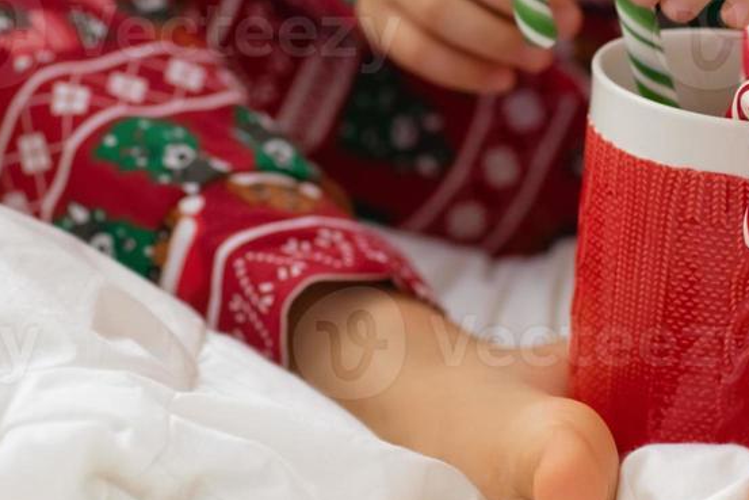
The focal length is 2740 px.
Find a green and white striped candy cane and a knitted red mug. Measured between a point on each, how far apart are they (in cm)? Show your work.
Green and white striped candy cane: at (543, 14), depth: about 86.1 cm
Knitted red mug: at (698, 260), depth: about 79.9 cm
Difference in the image plane: about 8.5 cm
Depth difference = 86.1 - 79.9 = 6.2 cm
Straight-line distance = sqrt(difference in the image plane^2 + depth difference^2) = sqrt(8.5^2 + 6.2^2) = 10.5 cm
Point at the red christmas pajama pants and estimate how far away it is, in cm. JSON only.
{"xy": [142, 69], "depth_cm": 95.8}
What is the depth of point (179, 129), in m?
0.935
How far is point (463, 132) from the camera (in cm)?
103.7
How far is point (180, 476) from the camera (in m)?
0.773
